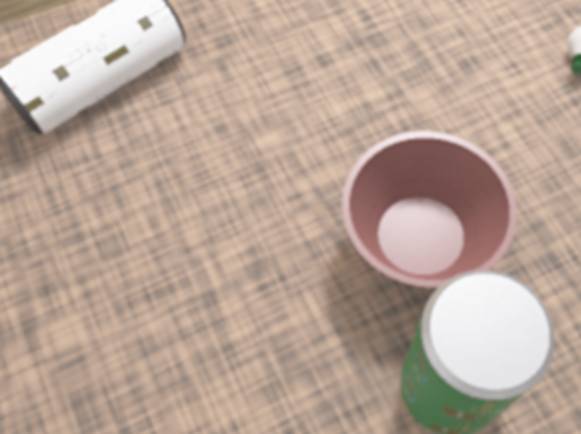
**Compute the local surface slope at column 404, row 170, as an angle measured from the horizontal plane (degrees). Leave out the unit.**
63

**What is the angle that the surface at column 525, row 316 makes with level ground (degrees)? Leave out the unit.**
0

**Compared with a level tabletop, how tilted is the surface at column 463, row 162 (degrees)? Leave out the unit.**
67

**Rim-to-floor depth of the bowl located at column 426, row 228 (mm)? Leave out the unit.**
46

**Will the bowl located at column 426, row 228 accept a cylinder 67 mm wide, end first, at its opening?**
yes

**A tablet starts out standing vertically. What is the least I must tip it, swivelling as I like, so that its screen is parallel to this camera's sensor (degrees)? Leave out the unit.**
63

